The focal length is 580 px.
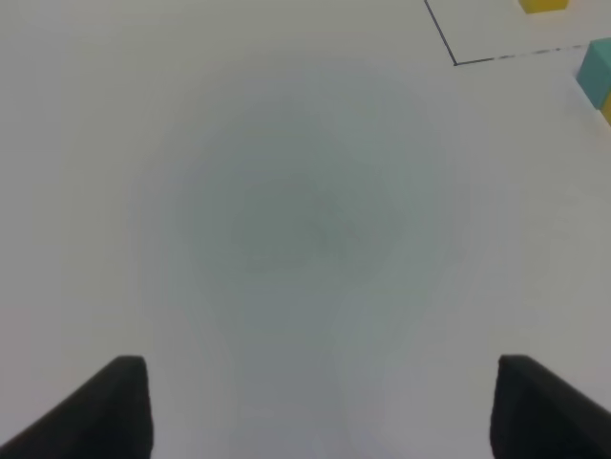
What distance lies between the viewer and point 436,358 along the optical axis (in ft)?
1.186

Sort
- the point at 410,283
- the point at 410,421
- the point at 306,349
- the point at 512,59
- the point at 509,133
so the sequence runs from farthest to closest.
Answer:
1. the point at 512,59
2. the point at 509,133
3. the point at 410,283
4. the point at 306,349
5. the point at 410,421

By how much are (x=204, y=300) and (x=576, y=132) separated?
32.4 centimetres

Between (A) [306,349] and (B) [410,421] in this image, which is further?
(A) [306,349]

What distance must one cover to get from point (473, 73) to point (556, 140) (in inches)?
3.78

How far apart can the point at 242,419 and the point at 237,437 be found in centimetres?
1.1

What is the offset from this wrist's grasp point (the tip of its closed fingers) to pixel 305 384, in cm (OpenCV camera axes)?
(-0.7, 6.1, 22.7)

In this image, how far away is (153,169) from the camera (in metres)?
0.446

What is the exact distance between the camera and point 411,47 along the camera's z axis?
53.2 centimetres

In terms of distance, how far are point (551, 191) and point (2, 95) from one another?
45.0 cm

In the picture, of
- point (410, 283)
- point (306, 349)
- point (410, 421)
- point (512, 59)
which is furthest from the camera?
point (512, 59)

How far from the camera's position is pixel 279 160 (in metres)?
0.453

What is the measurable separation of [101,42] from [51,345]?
29.7 cm

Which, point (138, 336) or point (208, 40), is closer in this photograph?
point (138, 336)

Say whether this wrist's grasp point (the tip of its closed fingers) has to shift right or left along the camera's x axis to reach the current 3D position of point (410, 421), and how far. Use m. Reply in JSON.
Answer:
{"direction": "right", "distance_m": 0.054}

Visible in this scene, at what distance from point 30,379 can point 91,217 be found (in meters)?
0.121

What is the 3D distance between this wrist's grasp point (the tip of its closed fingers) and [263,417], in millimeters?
231

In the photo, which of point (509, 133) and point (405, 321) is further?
point (509, 133)

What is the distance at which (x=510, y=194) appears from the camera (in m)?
0.436

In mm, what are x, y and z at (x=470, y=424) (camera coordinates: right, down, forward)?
(31, 37, 113)

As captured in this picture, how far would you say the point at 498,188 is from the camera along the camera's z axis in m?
0.439

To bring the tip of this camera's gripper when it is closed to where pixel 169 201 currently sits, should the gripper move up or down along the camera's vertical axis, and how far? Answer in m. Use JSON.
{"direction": "up", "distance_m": 0.054}

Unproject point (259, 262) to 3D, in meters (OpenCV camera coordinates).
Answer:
(-0.036, 0.020, 0.400)

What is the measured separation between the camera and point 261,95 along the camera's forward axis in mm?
495

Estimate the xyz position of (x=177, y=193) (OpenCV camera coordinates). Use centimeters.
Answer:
(-10.0, -3.0, 43.3)

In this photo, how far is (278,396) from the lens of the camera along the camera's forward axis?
34.7cm

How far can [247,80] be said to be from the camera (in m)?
0.505
